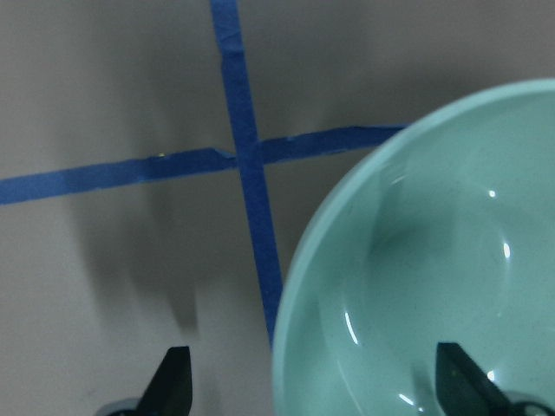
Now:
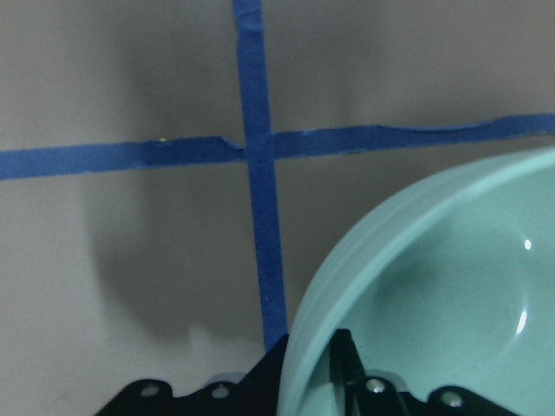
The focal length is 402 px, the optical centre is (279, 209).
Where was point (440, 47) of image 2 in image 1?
[408, 50]
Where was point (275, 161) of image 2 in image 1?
[264, 166]
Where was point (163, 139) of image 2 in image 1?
[162, 155]
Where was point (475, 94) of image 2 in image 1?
[445, 90]
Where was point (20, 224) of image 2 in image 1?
[41, 240]
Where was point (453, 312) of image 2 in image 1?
[441, 293]
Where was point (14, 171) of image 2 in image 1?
[33, 192]
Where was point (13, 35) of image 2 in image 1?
[25, 74]
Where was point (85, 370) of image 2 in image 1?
[107, 368]
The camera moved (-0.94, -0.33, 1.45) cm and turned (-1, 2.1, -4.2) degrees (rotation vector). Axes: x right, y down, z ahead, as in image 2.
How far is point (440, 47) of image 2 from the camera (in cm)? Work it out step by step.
In image 1: (408, 50)
Lens distortion: small
Corrected for the turn = (408, 50) rotated by (1, -2.1, 4.2) degrees = (404, 53)
Shift in x = 404 - 440 = -36 px
Pixels from centre = 404 - 279 = 125 px
Depth = (focal length * move right - pixels from centre * move ahead) / shift = (402 * (-0.94) - 125 * 1.45) / (-36) = (-377.88 - 181.25) / (-36) = -559.13 / (-36) = 15.5 cm
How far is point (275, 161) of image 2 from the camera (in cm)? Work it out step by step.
In image 1: (264, 166)
Lens distortion: small
Corrected for the turn = (264, 166) rotated by (1, -2.1, 4.2) degrees = (253, 157)
Shift in x = 253 - 275 = -22 px
Pixels from centre = 253 - 279 = -26 px
Depth = (focal length * move right - pixels from centre * move ahead) / shift = (402 * (-0.94) - (-26) * 1.45) / (-22) = (-377.88 - (-37.7)) / (-22) = -340.18 / (-22) = 15.5 cm
